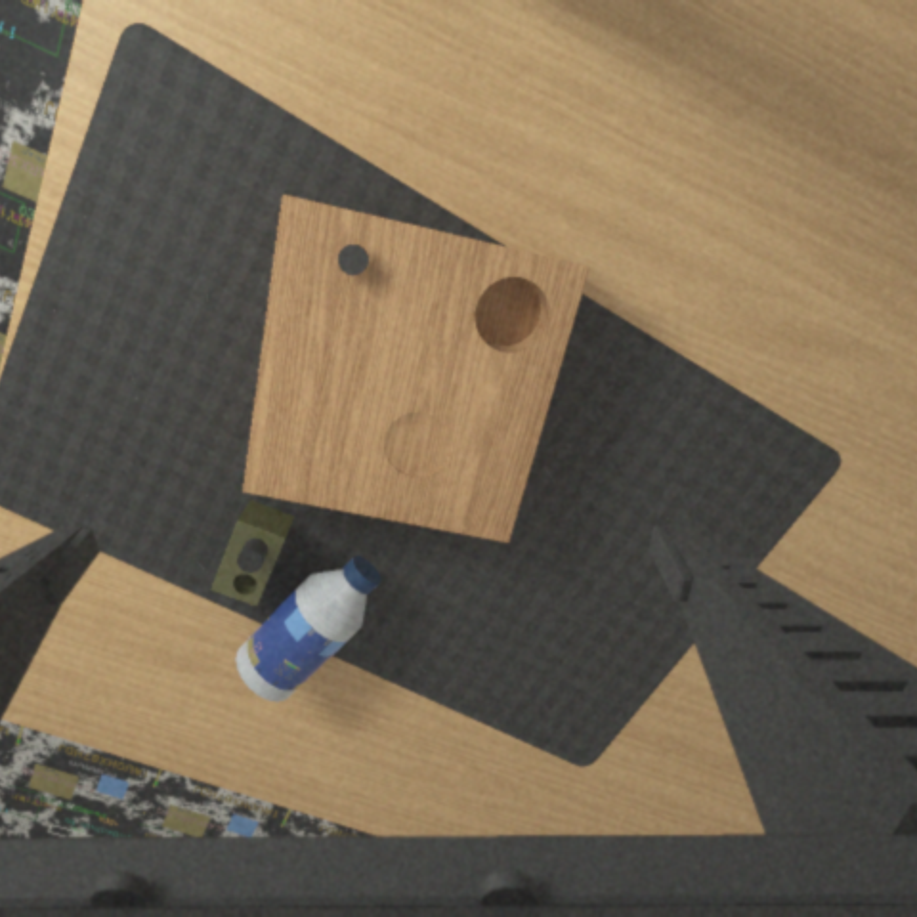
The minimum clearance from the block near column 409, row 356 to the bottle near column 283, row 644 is 2.0 in.
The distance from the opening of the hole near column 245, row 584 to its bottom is 0.6 in.
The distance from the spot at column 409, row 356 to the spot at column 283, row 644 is 10.0 in.
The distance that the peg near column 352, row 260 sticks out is 0.5 in.
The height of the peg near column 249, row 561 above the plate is 0.8 in.
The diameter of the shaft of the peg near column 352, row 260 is 0.7 in.
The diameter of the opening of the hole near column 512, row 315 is 2.0 in.
